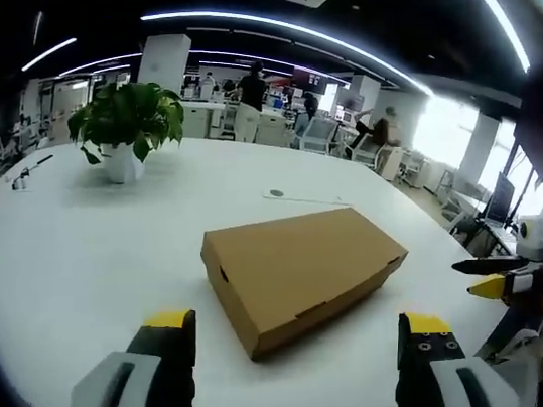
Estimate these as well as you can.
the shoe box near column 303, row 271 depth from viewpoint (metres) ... 0.24
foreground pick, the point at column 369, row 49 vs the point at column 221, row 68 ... point at column 369, row 49
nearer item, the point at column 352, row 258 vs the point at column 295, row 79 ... point at column 352, row 258
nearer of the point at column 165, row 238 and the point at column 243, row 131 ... point at column 165, row 238
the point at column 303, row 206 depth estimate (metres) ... 0.59
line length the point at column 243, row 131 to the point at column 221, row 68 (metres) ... 4.02
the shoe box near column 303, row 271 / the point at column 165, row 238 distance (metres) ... 0.28
